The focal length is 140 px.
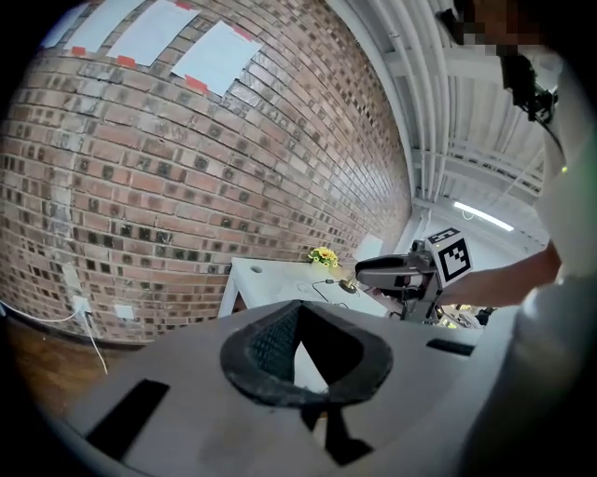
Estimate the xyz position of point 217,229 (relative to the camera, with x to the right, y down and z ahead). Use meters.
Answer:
(-0.343, -0.019, 0.538)

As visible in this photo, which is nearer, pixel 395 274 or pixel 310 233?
pixel 395 274

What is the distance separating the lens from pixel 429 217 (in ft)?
9.098

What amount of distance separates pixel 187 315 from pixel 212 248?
436 millimetres

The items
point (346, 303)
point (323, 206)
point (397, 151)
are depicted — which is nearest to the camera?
point (346, 303)

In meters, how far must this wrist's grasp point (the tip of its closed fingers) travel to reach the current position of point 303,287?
0.518

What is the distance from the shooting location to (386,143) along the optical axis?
1108mm

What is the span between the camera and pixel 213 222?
0.514 m

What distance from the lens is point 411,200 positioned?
9.329 feet

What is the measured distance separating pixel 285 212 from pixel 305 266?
0.413 metres

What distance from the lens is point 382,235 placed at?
209.2cm

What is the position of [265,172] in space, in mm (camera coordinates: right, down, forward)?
(-148, -265, 568)

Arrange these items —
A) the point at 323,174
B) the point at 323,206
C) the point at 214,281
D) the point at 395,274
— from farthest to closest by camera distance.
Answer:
the point at 323,206
the point at 323,174
the point at 214,281
the point at 395,274

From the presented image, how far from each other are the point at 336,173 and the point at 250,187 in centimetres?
55.6

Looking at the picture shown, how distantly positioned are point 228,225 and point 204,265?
0.212 metres

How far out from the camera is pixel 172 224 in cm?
41.1

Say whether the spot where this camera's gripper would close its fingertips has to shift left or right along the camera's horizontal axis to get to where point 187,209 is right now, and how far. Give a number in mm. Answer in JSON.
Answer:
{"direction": "left", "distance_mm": 421}

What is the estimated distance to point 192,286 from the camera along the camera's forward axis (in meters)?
0.547

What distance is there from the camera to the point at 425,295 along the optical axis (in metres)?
0.176

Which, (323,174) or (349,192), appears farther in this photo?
(349,192)

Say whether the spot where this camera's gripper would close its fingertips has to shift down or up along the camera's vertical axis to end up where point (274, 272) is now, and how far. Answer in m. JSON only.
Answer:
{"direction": "down", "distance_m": 0.138}

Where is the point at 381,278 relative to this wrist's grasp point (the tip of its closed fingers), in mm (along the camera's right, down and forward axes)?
(123, 17, 90)

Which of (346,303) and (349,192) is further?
(349,192)

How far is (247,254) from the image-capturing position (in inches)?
26.89

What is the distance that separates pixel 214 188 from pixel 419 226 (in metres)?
4.354

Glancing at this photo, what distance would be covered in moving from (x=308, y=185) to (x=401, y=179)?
187.3 cm

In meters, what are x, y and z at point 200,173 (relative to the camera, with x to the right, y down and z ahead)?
(-0.352, -0.214, 0.413)
